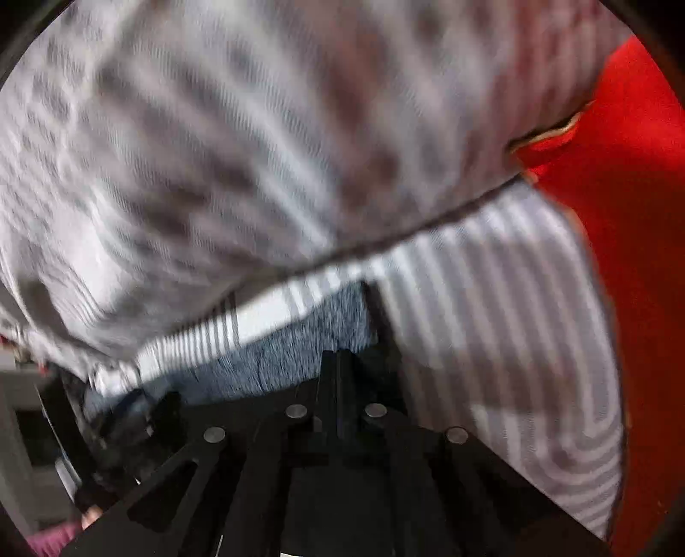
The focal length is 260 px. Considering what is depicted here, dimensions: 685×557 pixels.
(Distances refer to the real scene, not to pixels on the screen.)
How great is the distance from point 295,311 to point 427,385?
0.090 meters

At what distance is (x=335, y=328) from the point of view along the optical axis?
0.141m

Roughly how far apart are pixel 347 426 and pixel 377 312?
7.4 cm

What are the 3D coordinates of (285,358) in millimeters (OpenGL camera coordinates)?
(-32, -42, -156)

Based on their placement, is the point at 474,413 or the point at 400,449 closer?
the point at 400,449

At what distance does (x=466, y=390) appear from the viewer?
116 mm

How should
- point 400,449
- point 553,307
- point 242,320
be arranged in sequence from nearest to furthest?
1. point 400,449
2. point 553,307
3. point 242,320

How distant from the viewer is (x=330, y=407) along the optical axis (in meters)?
0.083

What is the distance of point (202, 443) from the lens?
6.2 centimetres

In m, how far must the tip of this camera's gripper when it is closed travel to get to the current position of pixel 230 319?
0.108

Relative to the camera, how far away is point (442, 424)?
0.392ft

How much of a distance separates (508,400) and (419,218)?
104mm

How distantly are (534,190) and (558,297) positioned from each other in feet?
0.187

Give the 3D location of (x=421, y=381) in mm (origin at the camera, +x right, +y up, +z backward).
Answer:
(43, -48, -127)

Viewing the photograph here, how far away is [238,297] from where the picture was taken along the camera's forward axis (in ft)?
0.626

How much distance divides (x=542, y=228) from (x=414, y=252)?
0.237ft

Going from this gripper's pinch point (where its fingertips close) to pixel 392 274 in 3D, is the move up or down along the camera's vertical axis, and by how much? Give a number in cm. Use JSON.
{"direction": "up", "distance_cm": 4.5}

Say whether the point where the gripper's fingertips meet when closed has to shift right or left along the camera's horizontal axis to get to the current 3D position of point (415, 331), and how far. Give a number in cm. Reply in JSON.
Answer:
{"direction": "right", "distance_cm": 3.8}

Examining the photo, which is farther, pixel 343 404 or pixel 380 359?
pixel 380 359

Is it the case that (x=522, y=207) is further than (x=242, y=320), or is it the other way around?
(x=242, y=320)

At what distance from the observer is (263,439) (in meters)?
0.066

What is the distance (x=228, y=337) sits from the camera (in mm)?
193

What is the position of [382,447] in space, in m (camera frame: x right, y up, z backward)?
(0.013, -0.047, -0.069)

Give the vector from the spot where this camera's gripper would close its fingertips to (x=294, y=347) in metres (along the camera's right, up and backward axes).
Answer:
(-0.027, 0.002, -0.024)

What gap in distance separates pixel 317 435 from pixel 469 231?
11.6 centimetres

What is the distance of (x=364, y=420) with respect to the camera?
0.078 m

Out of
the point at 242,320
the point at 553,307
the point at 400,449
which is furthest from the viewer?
the point at 242,320
